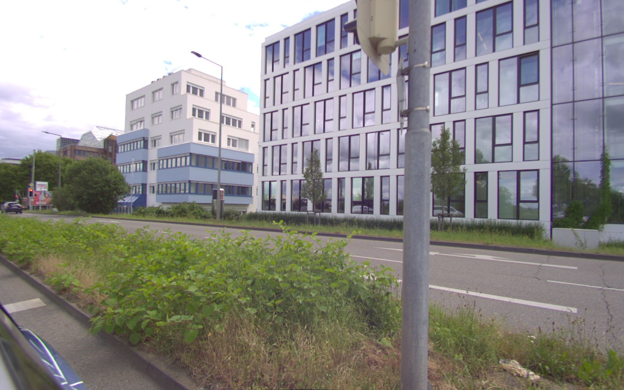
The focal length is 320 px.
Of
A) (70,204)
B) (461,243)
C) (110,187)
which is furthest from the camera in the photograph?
(70,204)

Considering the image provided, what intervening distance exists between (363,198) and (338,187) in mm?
3834

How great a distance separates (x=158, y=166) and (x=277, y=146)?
83.5 ft

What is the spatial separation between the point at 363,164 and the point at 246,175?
93.7 feet

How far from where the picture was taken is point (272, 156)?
33.3m

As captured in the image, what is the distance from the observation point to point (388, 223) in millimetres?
23819

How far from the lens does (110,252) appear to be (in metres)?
7.08

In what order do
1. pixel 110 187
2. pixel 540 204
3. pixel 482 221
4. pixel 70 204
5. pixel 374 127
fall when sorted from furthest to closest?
pixel 70 204
pixel 110 187
pixel 374 127
pixel 482 221
pixel 540 204

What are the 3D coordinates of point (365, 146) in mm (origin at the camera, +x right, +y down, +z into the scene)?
(4762, -3773, 26526)

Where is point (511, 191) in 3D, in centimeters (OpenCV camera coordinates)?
(1280, -17, 2028)

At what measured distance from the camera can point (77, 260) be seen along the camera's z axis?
6.51 m

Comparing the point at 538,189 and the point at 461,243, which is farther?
the point at 538,189

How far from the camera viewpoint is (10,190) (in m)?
79.1

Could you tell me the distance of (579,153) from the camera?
2105cm

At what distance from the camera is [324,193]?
24360 mm

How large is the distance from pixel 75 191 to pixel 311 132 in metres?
25.3

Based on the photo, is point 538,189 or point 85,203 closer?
point 538,189

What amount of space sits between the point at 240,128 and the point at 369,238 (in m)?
45.9

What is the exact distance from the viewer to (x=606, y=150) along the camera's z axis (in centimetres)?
1828

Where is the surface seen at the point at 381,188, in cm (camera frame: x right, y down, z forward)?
(584, -46, 2561)

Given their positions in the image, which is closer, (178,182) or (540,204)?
(540,204)

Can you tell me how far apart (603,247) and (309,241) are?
8702 mm

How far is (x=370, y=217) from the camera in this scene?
84.9 feet
